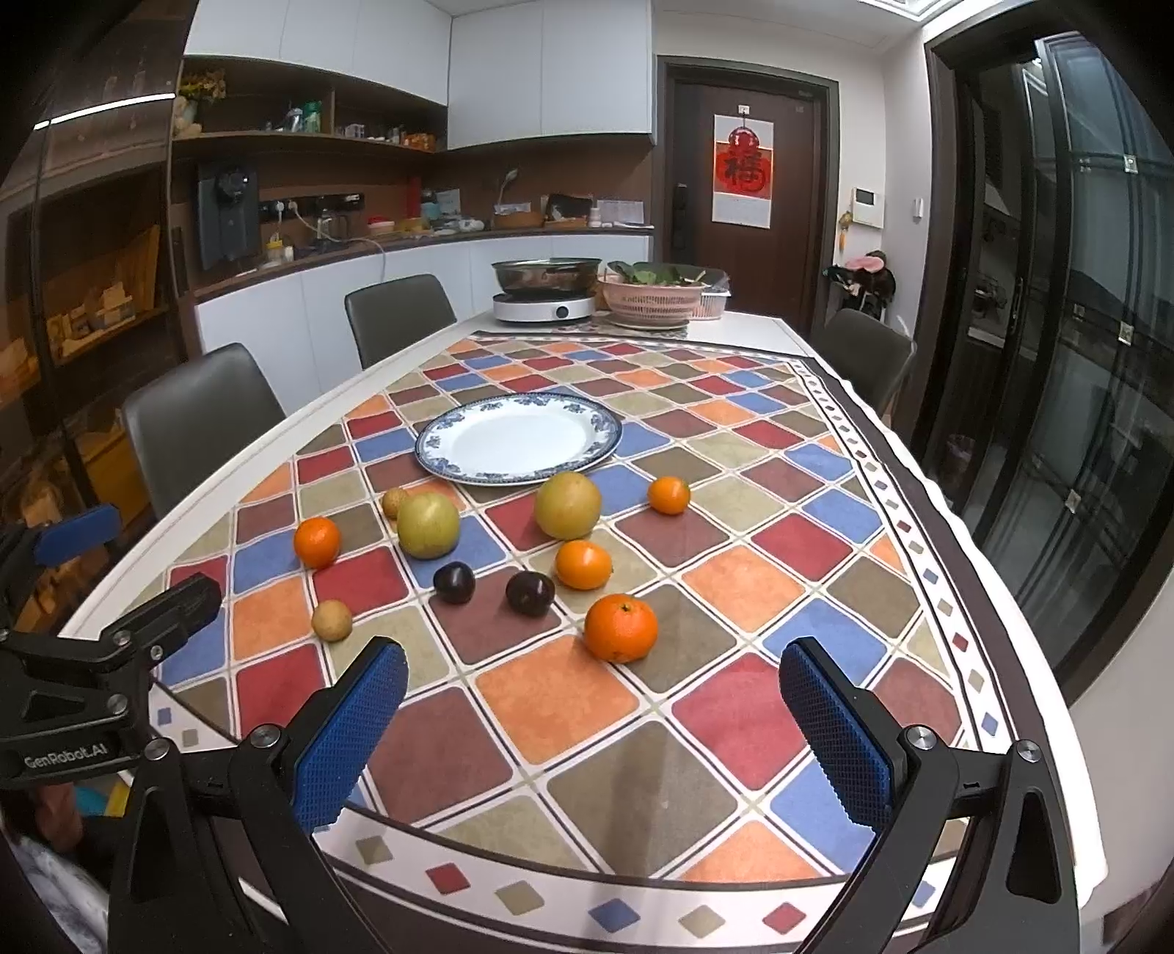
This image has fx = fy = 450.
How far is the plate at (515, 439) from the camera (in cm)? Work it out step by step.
Physical size ≈ 21.5 cm
Edge pixels: (416, 450), (621, 429)
Size in pixels = √((621 - 416)² + (450 - 429)²) = 206 px
Depth = focal length × physical size / size in pixels = 450 × 21.5 / 206 = 47.0 cm
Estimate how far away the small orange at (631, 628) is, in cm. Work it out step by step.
Physical size ≈ 4.0 cm
Edge pixels: (584, 628), (657, 628)
Size in pixels = 657 - 584 = 73 px
Depth = focal length × physical size / size in pixels = 450 × 4.0 / 73 = 24.7 cm
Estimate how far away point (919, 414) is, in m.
1.661
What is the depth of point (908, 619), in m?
0.263
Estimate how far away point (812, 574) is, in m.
0.307
